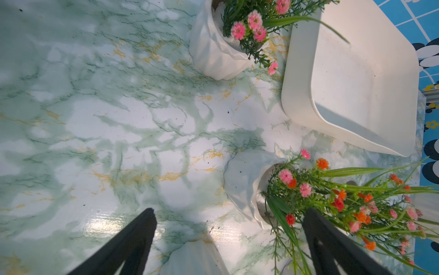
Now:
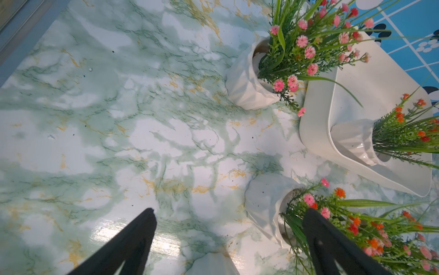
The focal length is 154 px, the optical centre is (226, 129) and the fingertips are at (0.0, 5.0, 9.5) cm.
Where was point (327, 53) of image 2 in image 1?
out of view
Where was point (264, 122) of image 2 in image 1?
[241, 94]
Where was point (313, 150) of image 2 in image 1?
[297, 121]
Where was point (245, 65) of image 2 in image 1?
[204, 17]
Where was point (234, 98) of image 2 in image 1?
[200, 66]
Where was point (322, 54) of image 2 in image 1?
out of view
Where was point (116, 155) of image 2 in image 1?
[50, 148]
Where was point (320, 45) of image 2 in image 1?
out of view
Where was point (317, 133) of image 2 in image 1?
[299, 101]
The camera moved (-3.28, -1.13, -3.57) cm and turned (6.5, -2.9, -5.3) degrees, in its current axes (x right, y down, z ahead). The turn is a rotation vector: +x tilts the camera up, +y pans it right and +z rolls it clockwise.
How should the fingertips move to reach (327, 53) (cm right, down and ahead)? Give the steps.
In image 1: out of view, so can't triangulate
Depth: about 17.2 cm
Right of the camera: about 11.2 cm
Down from the camera: about -7.9 cm
Offset = (right, down, depth) - fingertips = (11.2, -7.9, 17.2) - (0.0, 5.0, 9.5) = (11.2, -12.9, 7.7) cm
Between the fingers? no
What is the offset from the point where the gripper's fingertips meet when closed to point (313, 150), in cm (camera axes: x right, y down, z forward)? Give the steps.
In image 1: (297, 121)
Lens distortion: small
Corrected for the turn = (297, 121) rotated by (-6.5, 2.9, 5.3) degrees = (307, 146)
Parallax in x = 307 - 313 = -6 px, too small to triangulate
Depth: about 30.3 cm
Right of the camera = (x - centre x) * depth / focal length = (313 - 226) * 30.3 / 154 = 17.1 cm
Down from the camera = (y - centre y) * depth / focal length = (150 - 129) * 30.3 / 154 = 4.1 cm
Offset = (right, down, depth) - fingertips = (17.1, 4.1, 30.3) - (0.0, 5.0, 9.5) = (17.1, -0.9, 20.8) cm
Between the fingers? no
